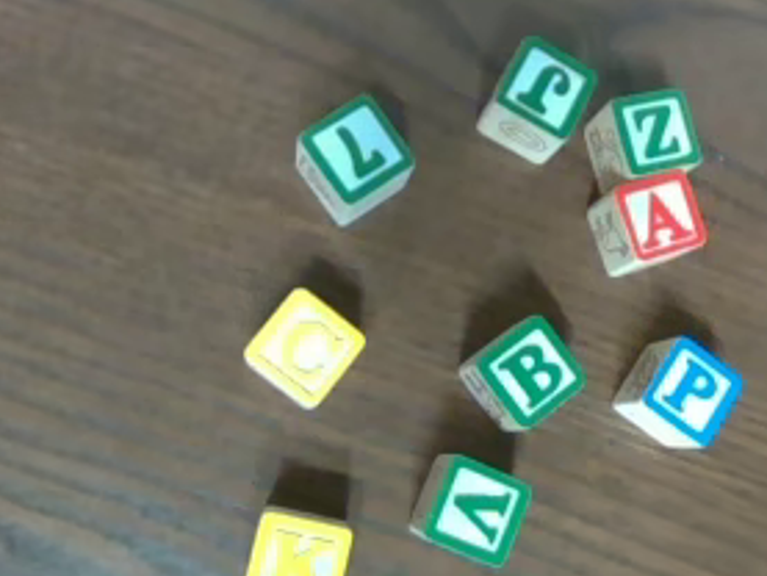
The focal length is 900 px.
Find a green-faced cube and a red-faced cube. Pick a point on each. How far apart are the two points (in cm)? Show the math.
Green-faced cube: at (353, 150), depth: about 30.6 cm
Red-faced cube: at (649, 225), depth: about 32.6 cm
Offset in the image plane: about 10.7 cm
Depth offset = 32.6 - 30.6 = 2.0 cm
Distance = sqrt(offset in the image plane^2 + depth offset^2) = sqrt(10.7^2 + 2.0^2) = 10.9 cm
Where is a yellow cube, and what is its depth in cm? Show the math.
Position in the image: (303, 350)
Edge pixels: (275, 386), (332, 312)
Span in the image = sqrt((332 - 275)^2 + (386 - 312)^2) = 93 px
Physical span: about 3.1 cm
Distance = focal length * physical span / span in the image = 900 * 3.1 / 93 = 30.0 cm
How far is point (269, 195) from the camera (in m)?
0.329
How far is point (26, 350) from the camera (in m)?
0.307
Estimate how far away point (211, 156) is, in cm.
32.6
